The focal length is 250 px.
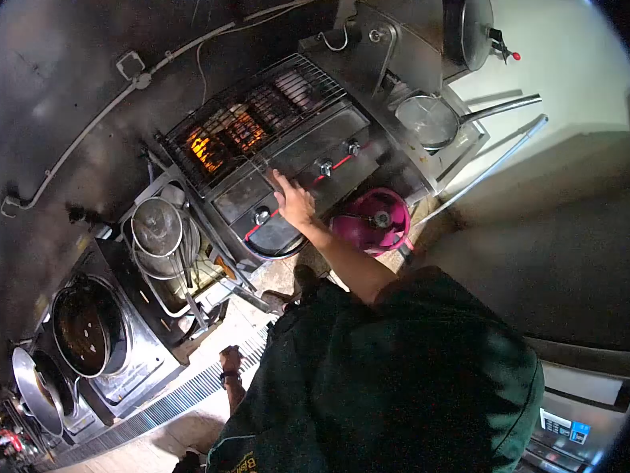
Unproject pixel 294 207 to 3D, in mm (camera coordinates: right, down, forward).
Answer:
(-48, -67, 569)

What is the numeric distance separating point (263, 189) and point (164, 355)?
0.638 m

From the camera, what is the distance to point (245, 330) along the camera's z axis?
1.369m

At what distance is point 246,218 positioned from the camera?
0.667 m

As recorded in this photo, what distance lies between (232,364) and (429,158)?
927 mm

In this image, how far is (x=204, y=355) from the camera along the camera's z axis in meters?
1.329

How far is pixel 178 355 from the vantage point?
2.224 ft

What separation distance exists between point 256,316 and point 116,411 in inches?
38.30

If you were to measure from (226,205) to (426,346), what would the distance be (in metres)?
0.581

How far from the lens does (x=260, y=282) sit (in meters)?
1.393

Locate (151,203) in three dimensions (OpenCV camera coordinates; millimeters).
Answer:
(-523, -110, 660)

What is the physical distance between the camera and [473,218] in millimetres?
1419

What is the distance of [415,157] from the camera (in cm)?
78.7

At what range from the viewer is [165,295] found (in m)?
0.689

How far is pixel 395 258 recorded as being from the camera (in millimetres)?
1513

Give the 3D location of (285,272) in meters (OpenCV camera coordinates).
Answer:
(-0.175, 0.210, 1.435)
